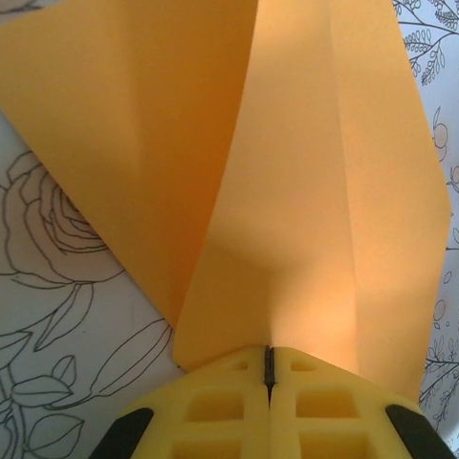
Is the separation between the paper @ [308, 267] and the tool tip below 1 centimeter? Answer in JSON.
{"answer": false}
